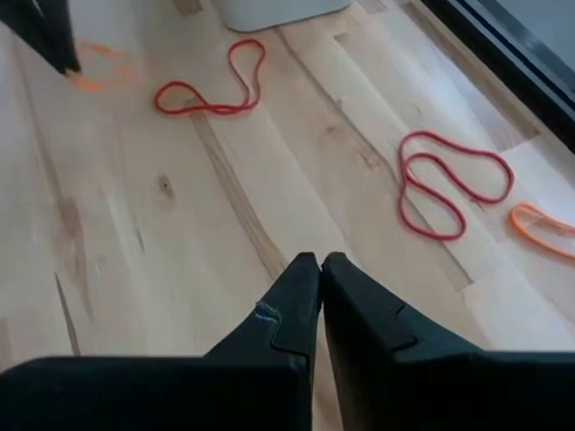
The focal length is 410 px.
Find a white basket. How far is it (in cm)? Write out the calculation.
Pixel: (257, 6)
Opposite edges: (217, 8), (343, 8)
Span in pixels = 343 - 217 = 126 px
Actual span: about 11.2 cm
Distance from the camera = focal length * actual span / span in pixels = 410 * 11.2 / 126 = 36.4 cm
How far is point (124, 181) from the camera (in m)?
0.285
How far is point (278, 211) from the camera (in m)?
0.273
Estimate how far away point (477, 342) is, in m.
0.232
